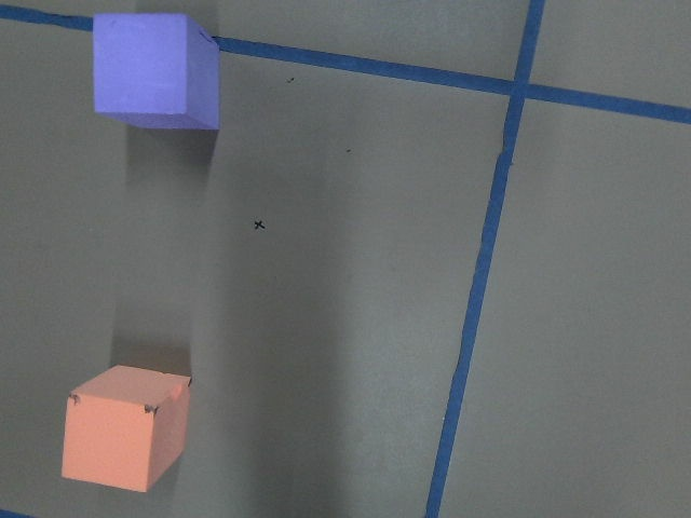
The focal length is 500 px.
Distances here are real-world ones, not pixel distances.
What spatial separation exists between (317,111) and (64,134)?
0.632ft

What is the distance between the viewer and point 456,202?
355mm

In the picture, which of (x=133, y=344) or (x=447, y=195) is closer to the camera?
(x=447, y=195)

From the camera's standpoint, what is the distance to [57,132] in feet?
1.228

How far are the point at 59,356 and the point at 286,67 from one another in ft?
0.926

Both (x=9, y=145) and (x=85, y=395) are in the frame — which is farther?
(x=9, y=145)

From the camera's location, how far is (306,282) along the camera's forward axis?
36.9cm

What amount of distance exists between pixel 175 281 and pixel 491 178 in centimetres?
24.4

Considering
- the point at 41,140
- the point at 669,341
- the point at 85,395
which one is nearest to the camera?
the point at 85,395

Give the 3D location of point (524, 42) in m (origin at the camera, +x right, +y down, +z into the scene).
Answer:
(0.121, -0.147, 0.341)

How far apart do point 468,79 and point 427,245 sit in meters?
0.119

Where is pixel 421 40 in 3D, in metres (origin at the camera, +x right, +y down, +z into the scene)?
(0.052, -0.151, 0.347)

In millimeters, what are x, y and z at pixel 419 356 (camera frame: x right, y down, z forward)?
(53, 73, 367)

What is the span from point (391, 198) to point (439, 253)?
0.173ft

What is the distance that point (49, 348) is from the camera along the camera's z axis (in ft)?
1.280

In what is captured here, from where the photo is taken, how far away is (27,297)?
38.8 centimetres

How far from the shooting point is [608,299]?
35.3 centimetres

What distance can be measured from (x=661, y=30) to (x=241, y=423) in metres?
0.408

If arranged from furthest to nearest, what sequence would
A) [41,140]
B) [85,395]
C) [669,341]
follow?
[41,140]
[669,341]
[85,395]

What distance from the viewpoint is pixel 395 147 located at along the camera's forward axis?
0.355m

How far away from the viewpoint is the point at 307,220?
1.196 feet

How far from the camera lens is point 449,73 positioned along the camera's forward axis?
1.139ft
